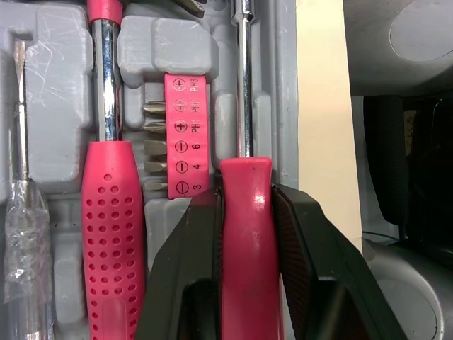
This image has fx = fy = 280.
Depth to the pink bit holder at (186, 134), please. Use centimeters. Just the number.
10.9
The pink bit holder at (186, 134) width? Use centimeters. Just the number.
1.7
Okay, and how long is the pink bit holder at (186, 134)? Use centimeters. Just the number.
4.9
